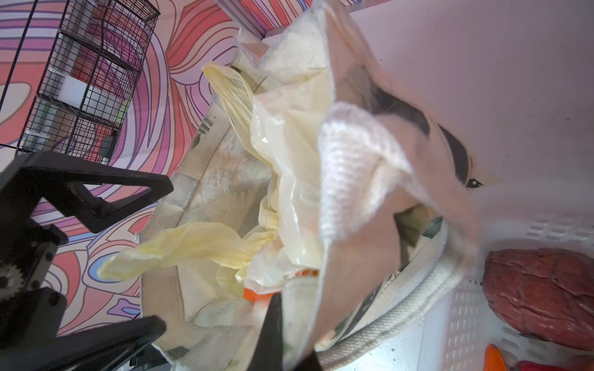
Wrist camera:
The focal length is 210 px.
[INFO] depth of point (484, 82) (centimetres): 25.9
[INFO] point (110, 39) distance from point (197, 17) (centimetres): 22.8
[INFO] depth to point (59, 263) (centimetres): 54.0
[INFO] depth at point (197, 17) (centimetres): 58.7
